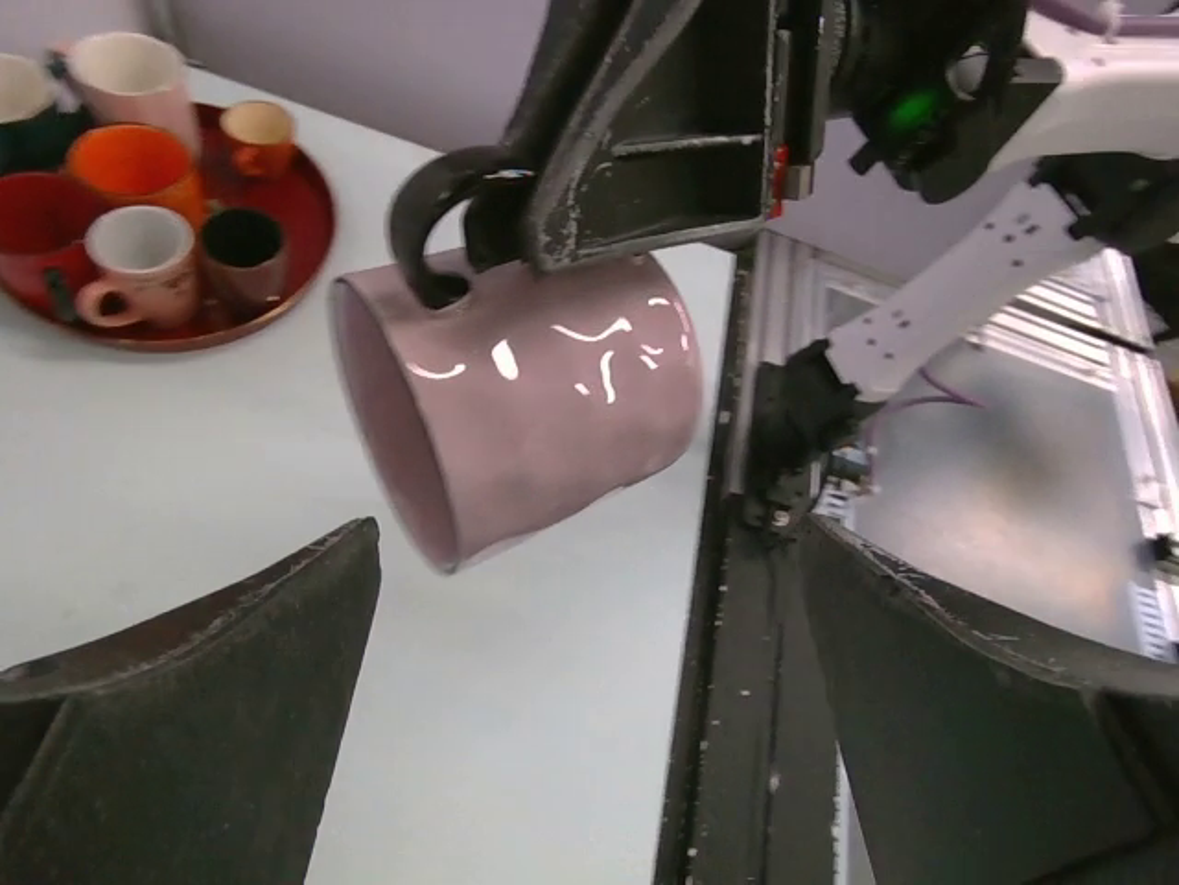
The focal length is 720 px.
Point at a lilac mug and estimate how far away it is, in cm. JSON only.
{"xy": [513, 404], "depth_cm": 16.8}
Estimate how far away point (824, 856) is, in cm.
54.7
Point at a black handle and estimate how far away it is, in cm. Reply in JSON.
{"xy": [465, 174], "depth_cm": 15.6}
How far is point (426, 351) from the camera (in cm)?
16.1
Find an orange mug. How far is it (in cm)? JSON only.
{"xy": [137, 165], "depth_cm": 62.8}
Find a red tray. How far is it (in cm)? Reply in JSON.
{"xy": [301, 203], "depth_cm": 71.9}
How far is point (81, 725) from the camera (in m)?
0.062
